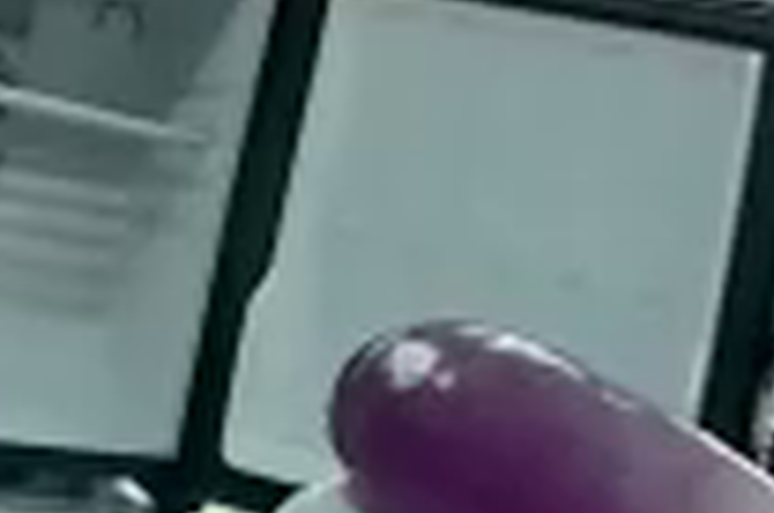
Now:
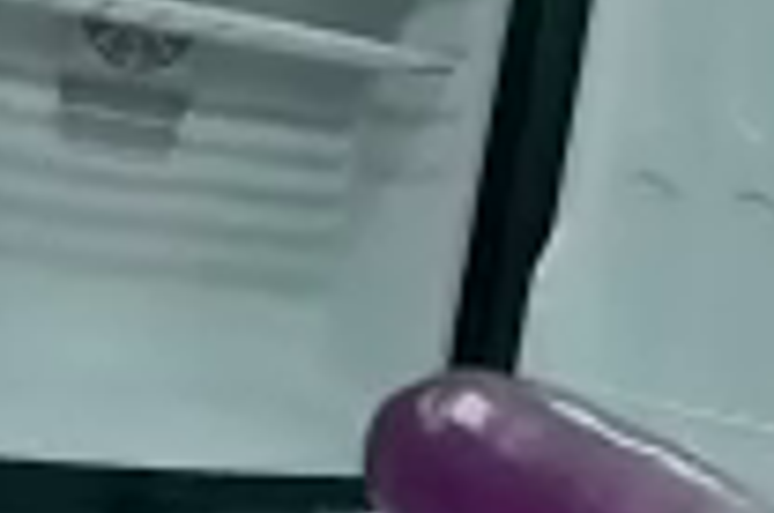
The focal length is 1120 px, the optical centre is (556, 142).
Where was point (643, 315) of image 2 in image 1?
[332, 335]
